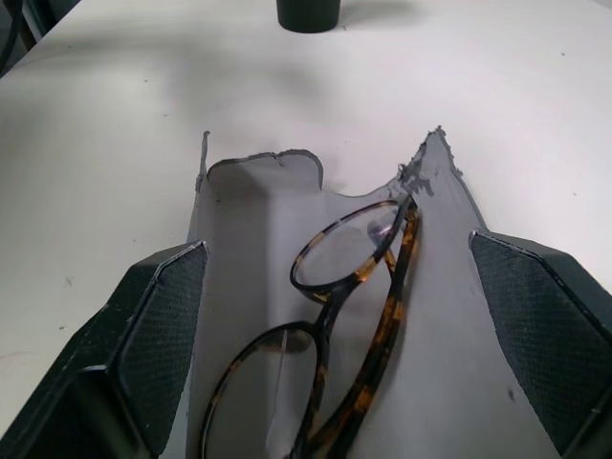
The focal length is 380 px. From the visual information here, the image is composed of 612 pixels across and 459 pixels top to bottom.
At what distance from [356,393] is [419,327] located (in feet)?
0.11

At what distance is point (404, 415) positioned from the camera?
0.12 m

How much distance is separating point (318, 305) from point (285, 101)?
159 mm

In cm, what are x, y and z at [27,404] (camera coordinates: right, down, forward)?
(-3.8, 2.4, 5.1)

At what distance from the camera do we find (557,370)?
0.07 meters

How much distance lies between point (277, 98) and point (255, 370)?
0.19 metres

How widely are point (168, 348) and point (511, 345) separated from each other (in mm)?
73

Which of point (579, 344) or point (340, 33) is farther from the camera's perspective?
point (340, 33)

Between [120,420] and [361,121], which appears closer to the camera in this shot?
[120,420]

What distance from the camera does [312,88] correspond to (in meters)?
0.27

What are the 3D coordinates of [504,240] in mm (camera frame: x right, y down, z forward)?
(48, 3, 89)

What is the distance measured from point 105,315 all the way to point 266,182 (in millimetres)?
131

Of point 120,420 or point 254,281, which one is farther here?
point 254,281

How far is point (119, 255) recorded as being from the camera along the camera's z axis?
164mm

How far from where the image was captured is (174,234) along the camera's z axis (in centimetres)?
17.1

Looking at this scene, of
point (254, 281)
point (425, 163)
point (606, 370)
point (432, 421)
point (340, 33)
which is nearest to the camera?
point (606, 370)

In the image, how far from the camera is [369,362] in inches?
5.09

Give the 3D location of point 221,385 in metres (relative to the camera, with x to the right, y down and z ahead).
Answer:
(-0.026, 0.052, 0.125)

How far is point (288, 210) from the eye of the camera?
0.18 metres

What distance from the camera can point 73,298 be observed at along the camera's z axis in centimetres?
15.0

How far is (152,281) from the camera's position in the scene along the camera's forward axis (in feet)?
0.23

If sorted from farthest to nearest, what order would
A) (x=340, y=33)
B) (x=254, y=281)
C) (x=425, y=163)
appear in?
(x=340, y=33) > (x=425, y=163) > (x=254, y=281)

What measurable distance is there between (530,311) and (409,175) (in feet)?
0.42
